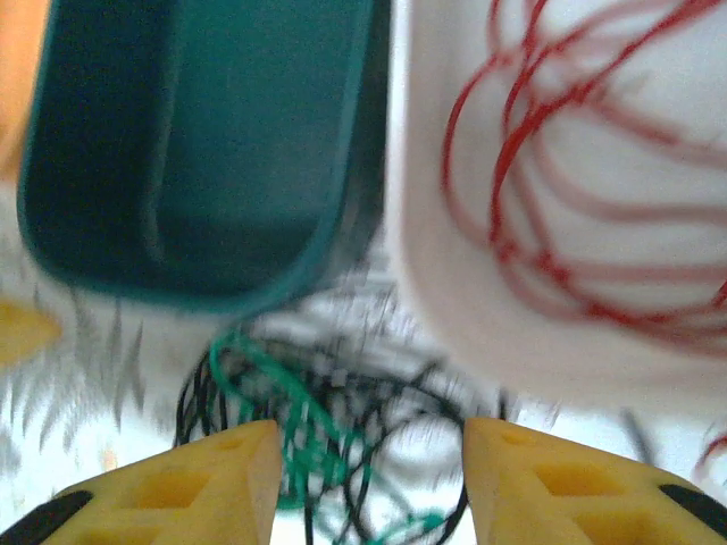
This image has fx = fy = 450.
- Which direction, right or left, would you tug the teal bin at 202,169 to get it farther from the middle of the image?
(A) left
(B) right
- A
- Which half, bottom or top, does the teal bin at 202,169 occupy after the frame is given a three-quarter turn anticlockwise?
(A) bottom
(B) top
- B
